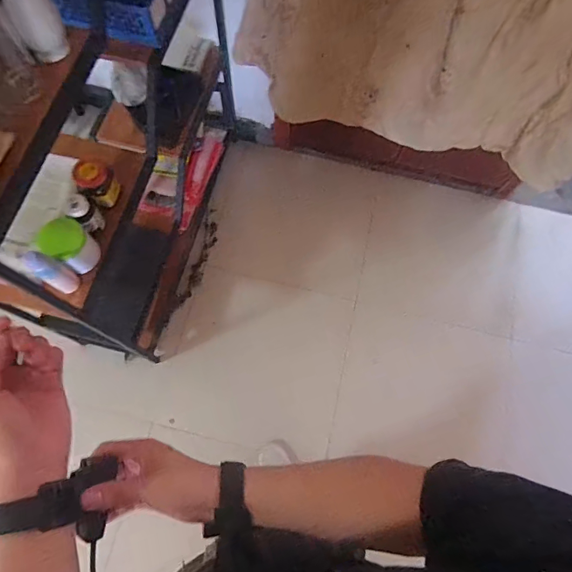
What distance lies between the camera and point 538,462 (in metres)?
1.58

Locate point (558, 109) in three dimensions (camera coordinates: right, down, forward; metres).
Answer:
(0.790, -0.510, 1.198)

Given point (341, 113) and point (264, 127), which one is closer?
point (341, 113)

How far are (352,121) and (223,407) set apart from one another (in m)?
1.13

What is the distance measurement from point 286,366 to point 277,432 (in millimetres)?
250

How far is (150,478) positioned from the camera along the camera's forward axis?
0.40m

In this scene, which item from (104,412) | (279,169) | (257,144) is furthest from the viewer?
(257,144)

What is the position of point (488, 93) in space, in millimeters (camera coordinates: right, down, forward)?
(583, -554, 1190)

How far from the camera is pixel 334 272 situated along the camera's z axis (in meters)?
1.65

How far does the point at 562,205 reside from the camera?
1.80 m

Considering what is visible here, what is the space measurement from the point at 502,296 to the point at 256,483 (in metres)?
1.75

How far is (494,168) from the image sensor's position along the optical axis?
1.67 metres

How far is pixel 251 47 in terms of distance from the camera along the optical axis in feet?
4.27

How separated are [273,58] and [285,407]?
121.4 centimetres

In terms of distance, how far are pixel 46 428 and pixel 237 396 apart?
1.25m

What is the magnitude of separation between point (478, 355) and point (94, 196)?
1444 millimetres

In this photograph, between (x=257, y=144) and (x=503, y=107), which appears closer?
(x=503, y=107)

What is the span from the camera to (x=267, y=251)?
166.1 cm

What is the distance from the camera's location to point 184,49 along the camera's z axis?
4.312 ft

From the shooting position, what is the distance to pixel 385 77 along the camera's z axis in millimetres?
1243

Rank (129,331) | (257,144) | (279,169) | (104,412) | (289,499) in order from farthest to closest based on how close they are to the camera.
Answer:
(257,144)
(279,169)
(104,412)
(129,331)
(289,499)

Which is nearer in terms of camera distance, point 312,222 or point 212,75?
point 212,75

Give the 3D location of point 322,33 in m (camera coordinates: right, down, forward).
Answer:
(0.103, -0.702, 1.150)
